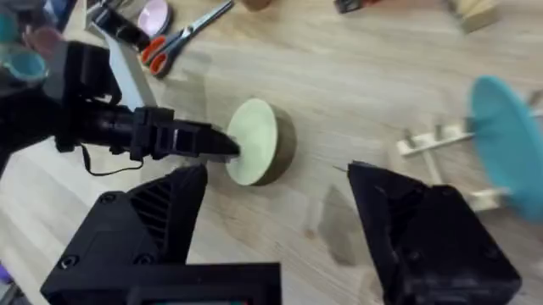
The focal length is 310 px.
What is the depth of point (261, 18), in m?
0.479
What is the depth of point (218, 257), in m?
0.415
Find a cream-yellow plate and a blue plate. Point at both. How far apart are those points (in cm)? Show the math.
Cream-yellow plate: pixel (251, 130), depth ~ 41.0 cm
Blue plate: pixel (507, 139), depth ~ 22.9 cm
Offset in the image plane ~ 20.4 cm
Depth offset = 41.0 - 22.9 = 18.1 cm
Straight-line distance = sqrt(offset in the image plane**2 + depth offset**2) = sqrt(20.4**2 + 18.1**2) = 27.3 cm
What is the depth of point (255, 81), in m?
0.455
